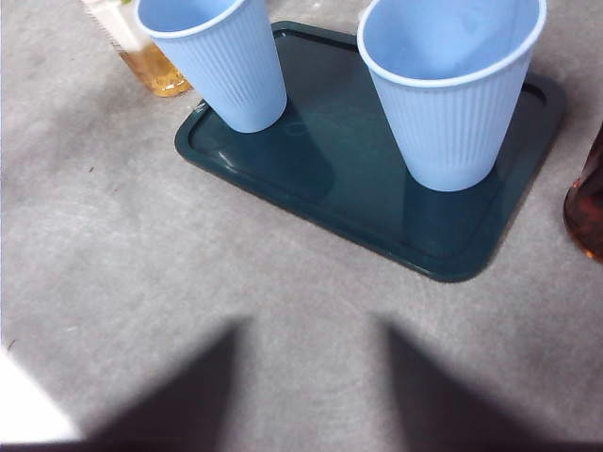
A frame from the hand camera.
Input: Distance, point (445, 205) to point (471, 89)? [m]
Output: about 0.102 m
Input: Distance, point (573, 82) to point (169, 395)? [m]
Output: about 0.327 m
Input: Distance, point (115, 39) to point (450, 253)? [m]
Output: about 0.312 m
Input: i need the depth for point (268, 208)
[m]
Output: about 0.316 m
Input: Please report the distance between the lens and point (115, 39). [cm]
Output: about 35.0 cm
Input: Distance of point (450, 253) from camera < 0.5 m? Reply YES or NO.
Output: YES
